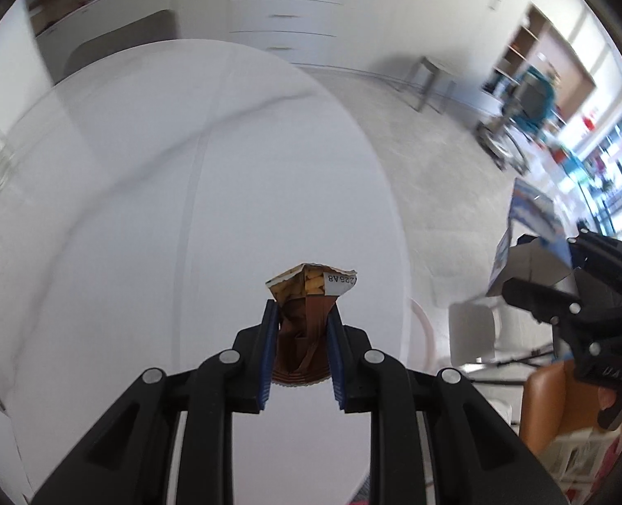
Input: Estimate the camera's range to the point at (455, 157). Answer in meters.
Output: about 1.52 meters
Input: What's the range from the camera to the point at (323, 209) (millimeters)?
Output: about 270 millimeters
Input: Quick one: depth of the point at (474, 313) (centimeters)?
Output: about 108 centimeters
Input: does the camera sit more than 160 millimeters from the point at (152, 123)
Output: yes
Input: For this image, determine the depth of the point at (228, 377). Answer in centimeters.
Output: about 7 centimeters
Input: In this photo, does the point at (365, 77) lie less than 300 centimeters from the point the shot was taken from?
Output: yes
